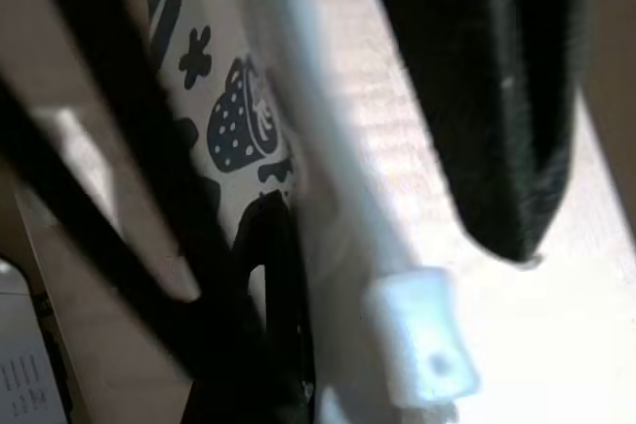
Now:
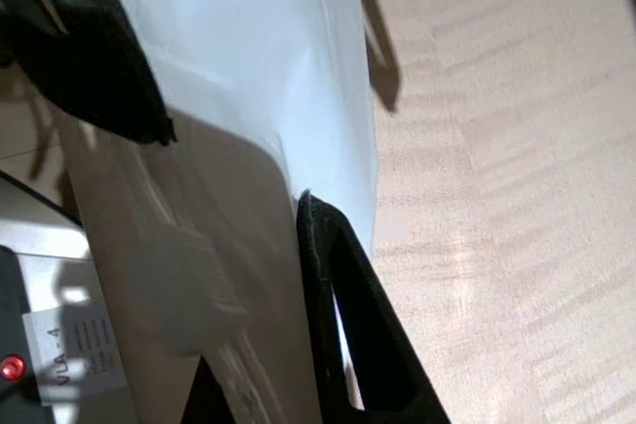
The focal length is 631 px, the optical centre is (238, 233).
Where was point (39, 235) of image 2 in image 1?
out of view
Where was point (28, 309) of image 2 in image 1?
out of view
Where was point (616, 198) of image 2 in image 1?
[559, 214]
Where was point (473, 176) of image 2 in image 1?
[432, 200]
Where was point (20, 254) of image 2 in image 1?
out of view
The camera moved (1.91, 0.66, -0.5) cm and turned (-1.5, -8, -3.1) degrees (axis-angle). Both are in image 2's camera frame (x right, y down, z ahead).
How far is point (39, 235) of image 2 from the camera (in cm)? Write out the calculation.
In image 1: out of view, so can't triangulate
Depth ~ 68.9 cm
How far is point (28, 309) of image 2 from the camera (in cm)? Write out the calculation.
In image 1: out of view, so can't triangulate
Depth ~ 68.3 cm
